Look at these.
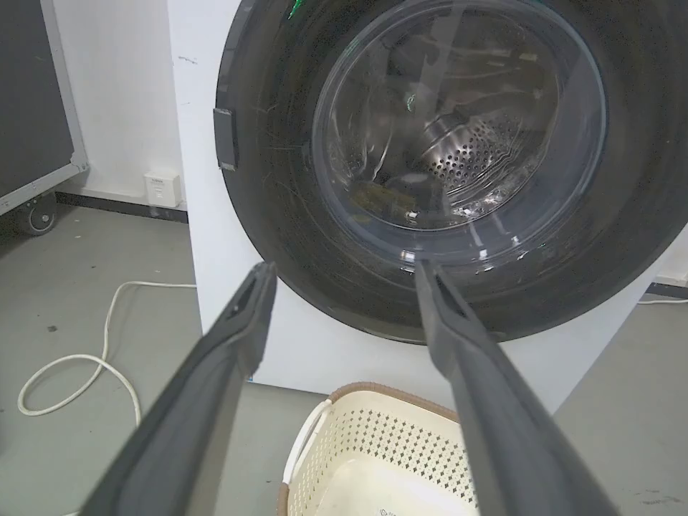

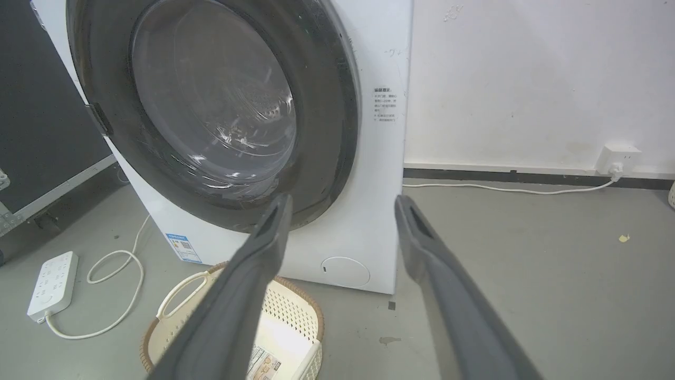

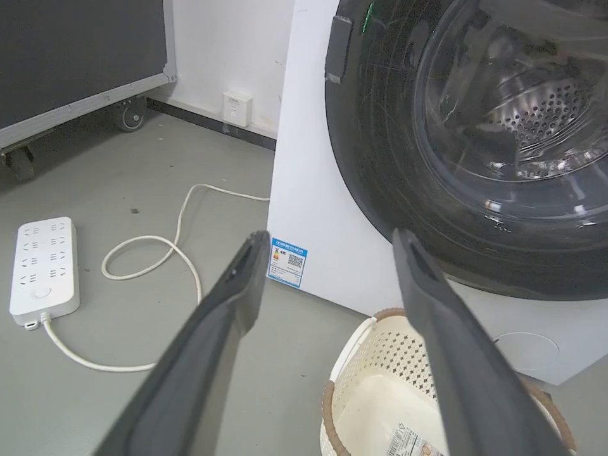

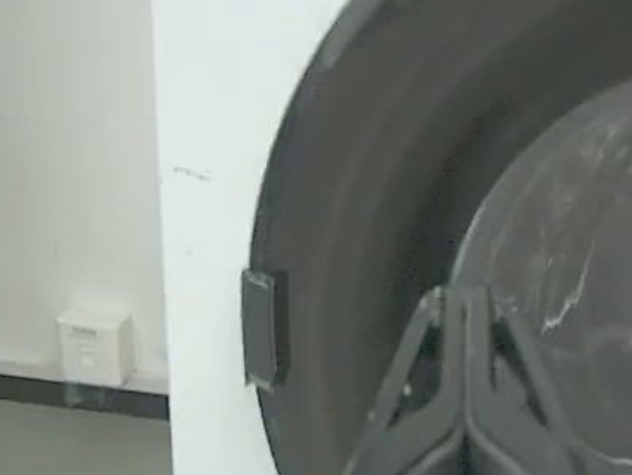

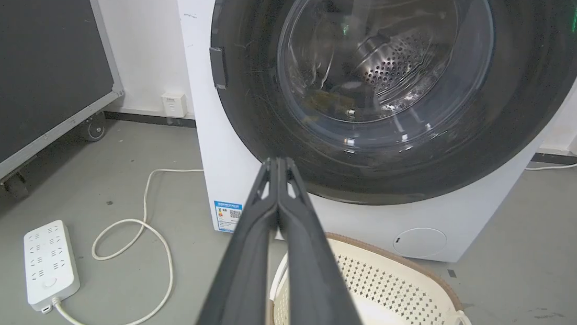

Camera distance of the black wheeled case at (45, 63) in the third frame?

around 697 mm

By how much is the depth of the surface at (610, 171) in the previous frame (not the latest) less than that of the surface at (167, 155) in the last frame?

621 mm

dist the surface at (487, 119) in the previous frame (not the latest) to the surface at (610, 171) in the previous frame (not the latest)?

around 74 mm

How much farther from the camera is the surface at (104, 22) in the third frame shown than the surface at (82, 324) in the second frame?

144 mm

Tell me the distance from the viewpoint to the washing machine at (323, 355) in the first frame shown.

around 577 mm

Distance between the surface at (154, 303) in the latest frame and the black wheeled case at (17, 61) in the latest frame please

around 757 mm

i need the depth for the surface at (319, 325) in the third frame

around 613 mm

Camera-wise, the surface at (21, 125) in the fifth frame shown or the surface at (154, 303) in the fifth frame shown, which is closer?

the surface at (154, 303) in the fifth frame shown

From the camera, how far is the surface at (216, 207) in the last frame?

around 624 mm

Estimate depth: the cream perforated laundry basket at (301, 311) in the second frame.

around 520 mm

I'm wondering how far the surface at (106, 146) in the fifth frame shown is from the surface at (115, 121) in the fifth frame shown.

around 232 mm

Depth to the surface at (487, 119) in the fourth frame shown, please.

around 358 mm

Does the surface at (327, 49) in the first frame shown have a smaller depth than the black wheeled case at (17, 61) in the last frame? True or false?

true

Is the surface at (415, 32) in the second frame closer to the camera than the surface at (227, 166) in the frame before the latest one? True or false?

false

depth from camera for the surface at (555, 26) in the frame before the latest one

around 328 mm

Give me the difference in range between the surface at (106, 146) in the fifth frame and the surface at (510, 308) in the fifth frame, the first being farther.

around 459 mm

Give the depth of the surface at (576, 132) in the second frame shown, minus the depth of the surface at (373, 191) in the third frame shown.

399 mm

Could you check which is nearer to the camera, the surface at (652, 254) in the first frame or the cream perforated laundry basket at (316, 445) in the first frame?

the surface at (652, 254) in the first frame

